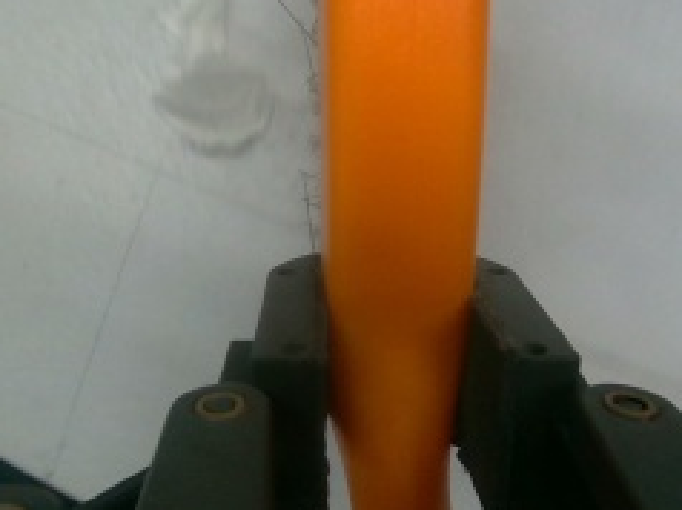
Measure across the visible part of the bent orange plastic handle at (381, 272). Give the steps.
True span: about 2.1 cm
Endpoints: (325, 272), (471, 272)
Span in pixels = 471 - 325 = 146 px
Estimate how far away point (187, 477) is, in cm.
6.0
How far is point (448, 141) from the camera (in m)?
0.084
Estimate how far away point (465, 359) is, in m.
0.092
